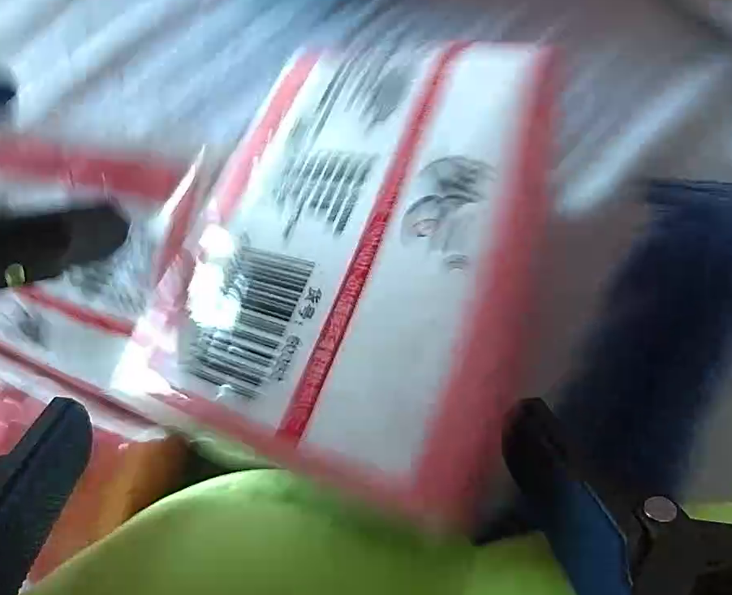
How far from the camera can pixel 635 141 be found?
16.4 centimetres

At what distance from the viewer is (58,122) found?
204 mm

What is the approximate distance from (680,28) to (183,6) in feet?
0.771

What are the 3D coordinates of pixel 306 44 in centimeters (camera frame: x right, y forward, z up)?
(-2.3, 19.1, 10.6)

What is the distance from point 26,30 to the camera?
22.0 centimetres

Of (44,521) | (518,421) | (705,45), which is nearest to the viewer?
(44,521)

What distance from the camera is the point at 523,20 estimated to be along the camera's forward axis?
178 mm

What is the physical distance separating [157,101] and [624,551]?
0.227 meters

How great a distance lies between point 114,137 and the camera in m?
0.197

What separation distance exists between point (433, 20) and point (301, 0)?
6.1 cm

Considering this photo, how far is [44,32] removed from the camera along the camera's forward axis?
0.217 metres

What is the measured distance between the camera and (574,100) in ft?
0.556

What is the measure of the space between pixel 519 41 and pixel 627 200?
0.248 feet

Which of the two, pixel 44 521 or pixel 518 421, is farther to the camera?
pixel 518 421

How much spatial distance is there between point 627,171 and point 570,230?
3.4 cm

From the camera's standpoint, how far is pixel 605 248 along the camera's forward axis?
162 millimetres

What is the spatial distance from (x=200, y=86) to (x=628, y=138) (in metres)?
0.178

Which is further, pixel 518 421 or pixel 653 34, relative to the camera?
pixel 653 34

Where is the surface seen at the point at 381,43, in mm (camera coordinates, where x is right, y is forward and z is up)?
(9, 187, 103)

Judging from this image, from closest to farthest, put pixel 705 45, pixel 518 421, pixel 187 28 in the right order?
pixel 518 421 < pixel 705 45 < pixel 187 28

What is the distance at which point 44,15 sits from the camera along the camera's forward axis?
0.722ft

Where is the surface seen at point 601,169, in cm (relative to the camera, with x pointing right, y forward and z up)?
(8.8, 16.6, 4.5)

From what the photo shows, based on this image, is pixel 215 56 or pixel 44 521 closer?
pixel 44 521
